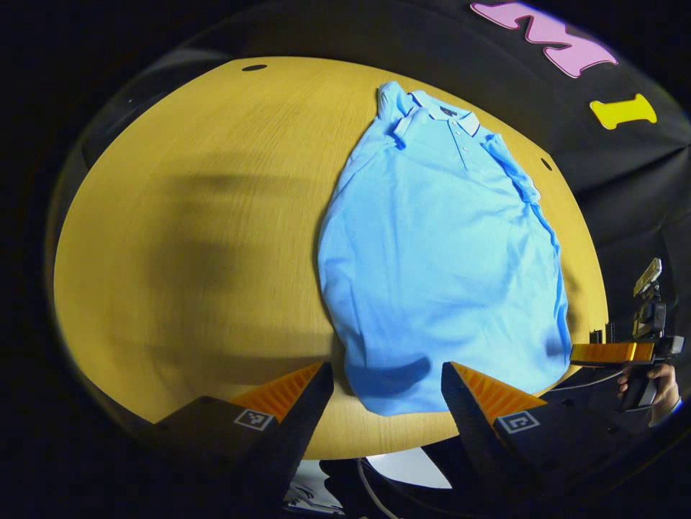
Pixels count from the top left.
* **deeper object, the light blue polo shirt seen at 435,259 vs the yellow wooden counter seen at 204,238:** light blue polo shirt
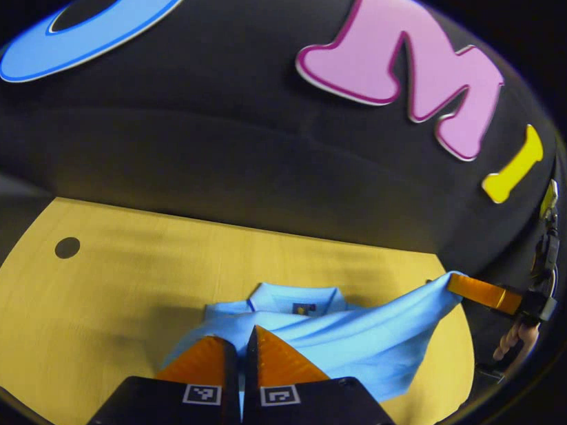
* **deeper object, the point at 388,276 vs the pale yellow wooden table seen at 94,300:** point at 388,276
